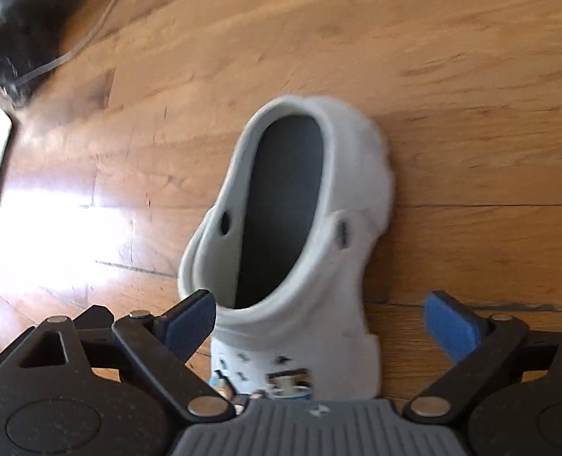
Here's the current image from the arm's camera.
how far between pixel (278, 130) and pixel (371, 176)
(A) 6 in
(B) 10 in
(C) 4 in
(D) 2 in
D

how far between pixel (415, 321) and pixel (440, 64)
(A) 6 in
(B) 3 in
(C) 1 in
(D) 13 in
A

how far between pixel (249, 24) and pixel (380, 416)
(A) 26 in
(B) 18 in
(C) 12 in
C

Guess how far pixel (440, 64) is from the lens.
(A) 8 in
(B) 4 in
A

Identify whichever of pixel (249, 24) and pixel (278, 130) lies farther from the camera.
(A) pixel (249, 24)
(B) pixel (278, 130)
A

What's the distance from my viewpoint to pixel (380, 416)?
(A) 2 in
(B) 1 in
A

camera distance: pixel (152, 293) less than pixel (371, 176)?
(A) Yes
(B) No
B

